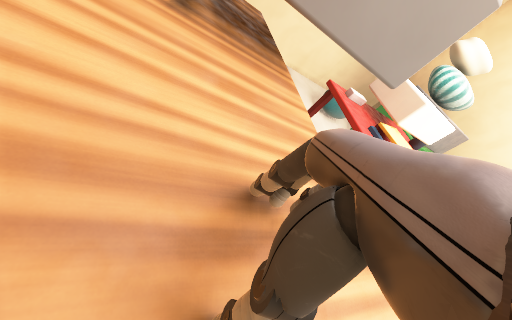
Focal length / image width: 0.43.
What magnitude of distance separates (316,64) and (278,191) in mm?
3307

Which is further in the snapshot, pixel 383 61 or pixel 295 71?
pixel 295 71

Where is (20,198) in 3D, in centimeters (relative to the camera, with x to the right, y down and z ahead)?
(-11.6, 1.9, 11.4)

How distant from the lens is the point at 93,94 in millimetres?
172

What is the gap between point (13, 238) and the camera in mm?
105

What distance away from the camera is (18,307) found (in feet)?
0.309

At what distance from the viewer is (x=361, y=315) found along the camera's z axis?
0.680 ft

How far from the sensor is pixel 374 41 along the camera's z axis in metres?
0.387

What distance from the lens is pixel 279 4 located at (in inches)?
95.18

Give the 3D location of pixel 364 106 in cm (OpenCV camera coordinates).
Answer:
(67.9, -33.5, 144.3)

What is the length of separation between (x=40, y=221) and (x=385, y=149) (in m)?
0.157

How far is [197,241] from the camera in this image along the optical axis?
155 mm

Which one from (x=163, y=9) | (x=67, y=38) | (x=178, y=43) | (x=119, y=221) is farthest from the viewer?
(x=163, y=9)

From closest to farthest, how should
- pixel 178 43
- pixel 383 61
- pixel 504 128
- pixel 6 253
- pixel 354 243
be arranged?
pixel 354 243, pixel 6 253, pixel 178 43, pixel 383 61, pixel 504 128

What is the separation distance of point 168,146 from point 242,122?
0.344ft

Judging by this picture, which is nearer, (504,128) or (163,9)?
(163,9)

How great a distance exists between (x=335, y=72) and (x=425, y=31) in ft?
10.501

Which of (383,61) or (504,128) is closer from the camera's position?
(383,61)

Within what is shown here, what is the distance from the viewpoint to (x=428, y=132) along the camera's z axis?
135.5cm

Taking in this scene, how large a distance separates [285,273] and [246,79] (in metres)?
0.305

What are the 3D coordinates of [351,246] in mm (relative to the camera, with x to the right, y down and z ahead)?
(29, 26, 70)

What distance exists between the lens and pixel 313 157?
0.108 metres

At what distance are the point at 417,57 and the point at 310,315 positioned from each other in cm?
51.4
